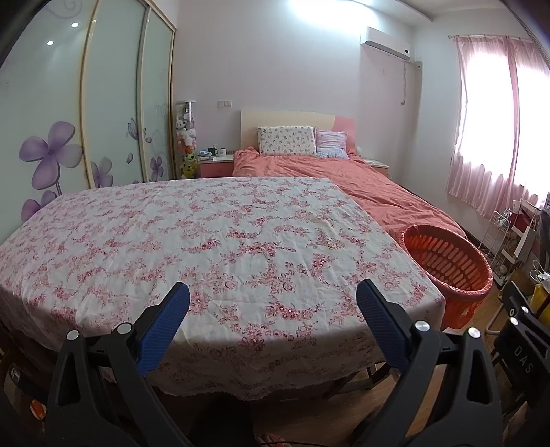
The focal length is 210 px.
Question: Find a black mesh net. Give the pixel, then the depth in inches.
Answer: I don't see a black mesh net.

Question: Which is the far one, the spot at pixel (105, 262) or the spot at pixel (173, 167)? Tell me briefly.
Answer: That's the spot at pixel (173, 167).

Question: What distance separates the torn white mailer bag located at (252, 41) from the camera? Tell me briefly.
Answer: This image doesn't seem to have a torn white mailer bag in it.

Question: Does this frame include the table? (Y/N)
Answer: Y

